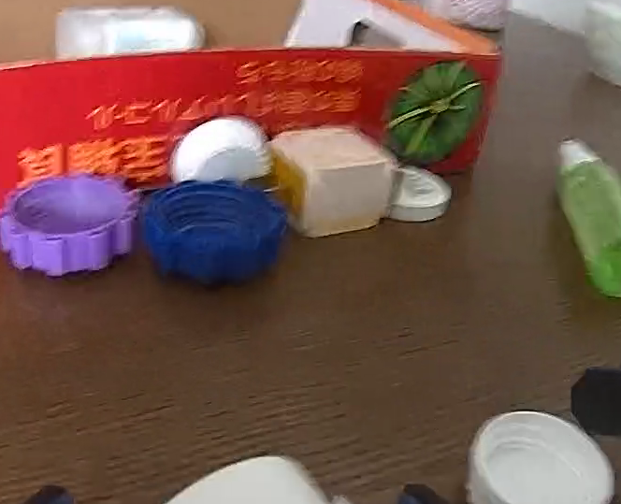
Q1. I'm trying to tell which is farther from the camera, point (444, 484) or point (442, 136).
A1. point (442, 136)

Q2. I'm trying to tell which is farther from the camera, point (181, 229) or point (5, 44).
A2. point (5, 44)

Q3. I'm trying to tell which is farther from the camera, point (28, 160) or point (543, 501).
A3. point (28, 160)

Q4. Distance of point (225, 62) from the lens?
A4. approx. 279 millimeters

